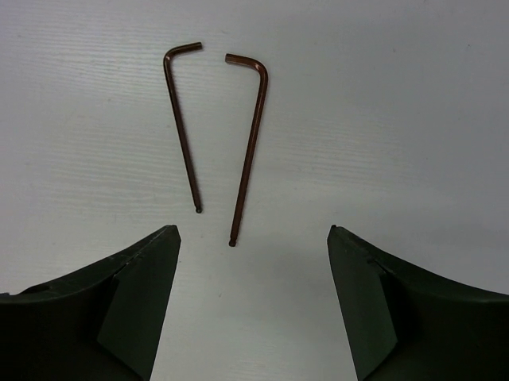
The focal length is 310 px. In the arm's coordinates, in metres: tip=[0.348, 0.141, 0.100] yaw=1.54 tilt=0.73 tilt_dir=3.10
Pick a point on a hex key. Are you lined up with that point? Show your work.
Hex key: at (237, 59)
Where the gripper would land if lowered straight down: (252, 199)
Offset right in the image ~ -0.010 m
Offset up in the image ~ 0.105 m
Image right, in the arm's axes = (cos(yaw), sin(yaw)) = (cos(1.54), sin(1.54)) = (0.031, 1.000)
Image up, in the arm's axes = (-sin(yaw), cos(yaw)) = (-1.000, 0.031)
Move = offset right * image right + offset up * image up = -0.010 * (0.031, 1.000) + 0.105 * (-1.000, 0.031) = (-0.105, -0.007) m
Target = tip + move = (0.348, 0.141) + (-0.105, -0.007) = (0.243, 0.134) m
Distance to move = sqrt((-0.105)**2 + (-0.007)**2) = 0.105 m
Lined up (within 0.02 m)? 0.105 >= 0.02, so no
